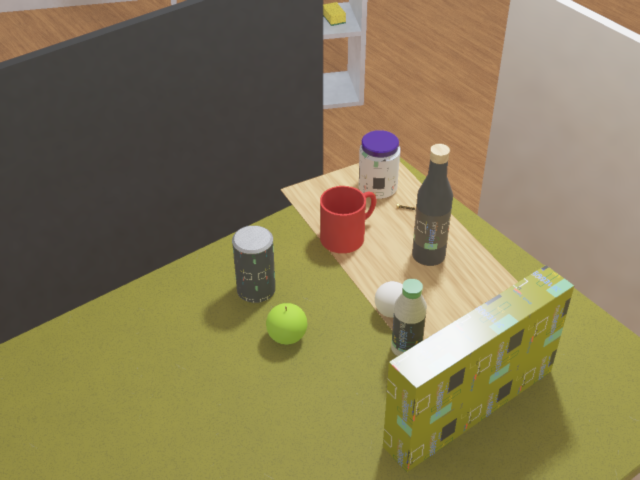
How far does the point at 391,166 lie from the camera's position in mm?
1639

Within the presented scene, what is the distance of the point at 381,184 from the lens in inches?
65.38

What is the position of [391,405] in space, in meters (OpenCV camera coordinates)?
(0.097, 0.224, 1.203)

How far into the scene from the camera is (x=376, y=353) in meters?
1.414

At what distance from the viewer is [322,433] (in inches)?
51.28

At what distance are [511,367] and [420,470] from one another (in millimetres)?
196

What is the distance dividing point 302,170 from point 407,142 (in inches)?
43.48

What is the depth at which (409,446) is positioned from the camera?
121.1cm

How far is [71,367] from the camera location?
4.577 ft

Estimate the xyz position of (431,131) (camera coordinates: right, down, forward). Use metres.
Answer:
(0.393, -0.382, 3.135)

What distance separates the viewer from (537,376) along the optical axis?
4.462 feet

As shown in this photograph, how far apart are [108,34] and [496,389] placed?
0.884m

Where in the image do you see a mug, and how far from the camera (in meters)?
(344, 226), 1.538 meters

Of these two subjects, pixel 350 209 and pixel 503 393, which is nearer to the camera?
pixel 503 393

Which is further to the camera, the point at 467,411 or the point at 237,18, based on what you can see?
the point at 237,18

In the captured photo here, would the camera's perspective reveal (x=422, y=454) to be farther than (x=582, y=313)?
No

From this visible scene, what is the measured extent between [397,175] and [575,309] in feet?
1.361

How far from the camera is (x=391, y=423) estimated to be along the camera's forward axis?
122.7 cm

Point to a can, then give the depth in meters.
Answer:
[254, 264], 1.429 meters
